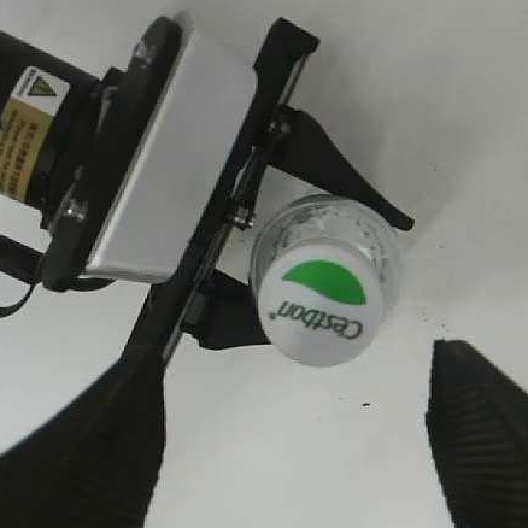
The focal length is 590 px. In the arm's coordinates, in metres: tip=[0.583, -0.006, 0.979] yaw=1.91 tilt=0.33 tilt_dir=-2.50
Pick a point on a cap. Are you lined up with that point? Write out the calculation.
Cap: at (324, 309)
Spot straight below the gripper: (308, 354)
Gap right in the image ~ 0.004 m
Gap up in the image ~ 0.011 m
Image right, in the arm's axes = (cos(yaw), sin(yaw)) = (cos(1.91), sin(1.91)) = (-0.333, 0.943)
Image up, in the arm's axes = (-sin(yaw), cos(yaw)) = (-0.943, -0.333)
Move = gap right * image right + gap up * image up = 0.004 * (-0.333, 0.943) + 0.011 * (-0.943, -0.333) = (-0.012, 0.000) m
Target = tip + move = (0.583, -0.006) + (-0.012, 0.000) = (0.571, -0.006) m
Distance to move = sqrt((-0.012)**2 + 0.000**2) = 0.012 m
Lined up (within 0.02 m)? 0.012 < 0.02, so yes
